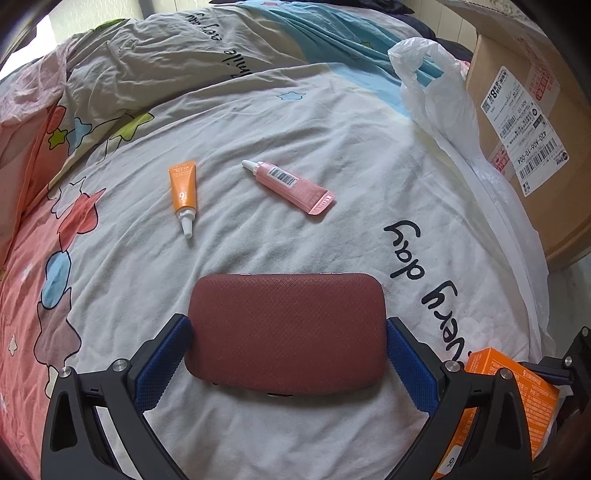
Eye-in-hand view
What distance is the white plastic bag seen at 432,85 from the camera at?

approx. 15.2 centimeters

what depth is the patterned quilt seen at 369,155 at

approx. 17.4 centimeters

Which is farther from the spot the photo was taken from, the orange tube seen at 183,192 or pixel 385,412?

the orange tube seen at 183,192

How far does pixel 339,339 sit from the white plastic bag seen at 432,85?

approx. 25.8 centimeters

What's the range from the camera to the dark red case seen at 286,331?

approx. 10.0 centimeters

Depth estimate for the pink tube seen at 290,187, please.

approx. 15.0 centimeters

